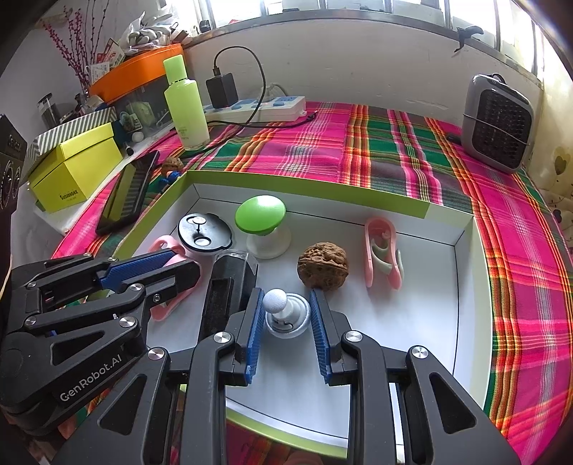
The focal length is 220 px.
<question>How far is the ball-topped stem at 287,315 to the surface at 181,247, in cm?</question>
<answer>9.7cm</answer>
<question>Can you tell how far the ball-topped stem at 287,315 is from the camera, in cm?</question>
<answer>10.4cm</answer>
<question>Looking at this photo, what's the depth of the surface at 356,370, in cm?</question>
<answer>6.4cm</answer>
